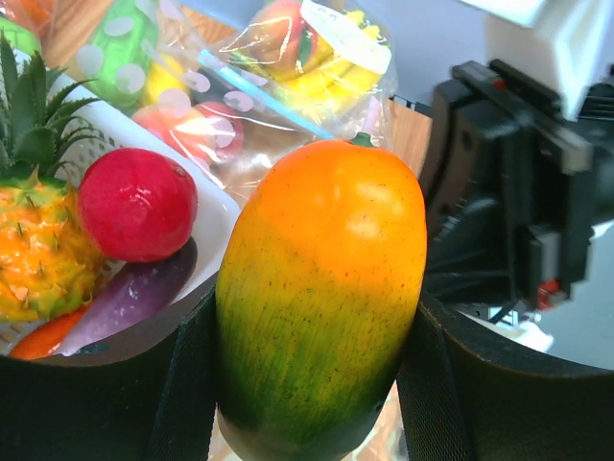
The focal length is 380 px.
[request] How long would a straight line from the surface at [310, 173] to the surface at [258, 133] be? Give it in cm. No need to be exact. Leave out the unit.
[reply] 27
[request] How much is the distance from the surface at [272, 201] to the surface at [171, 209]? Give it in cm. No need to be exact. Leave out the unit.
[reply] 16
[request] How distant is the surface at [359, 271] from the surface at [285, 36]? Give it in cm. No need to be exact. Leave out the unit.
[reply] 38
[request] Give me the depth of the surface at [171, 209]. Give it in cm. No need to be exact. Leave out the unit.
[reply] 23
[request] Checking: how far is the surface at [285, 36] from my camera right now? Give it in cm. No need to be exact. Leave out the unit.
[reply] 40
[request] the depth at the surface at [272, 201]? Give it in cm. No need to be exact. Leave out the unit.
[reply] 10
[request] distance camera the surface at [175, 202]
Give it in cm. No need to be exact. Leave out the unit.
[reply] 24
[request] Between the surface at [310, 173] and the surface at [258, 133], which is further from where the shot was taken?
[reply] surface at [258, 133]
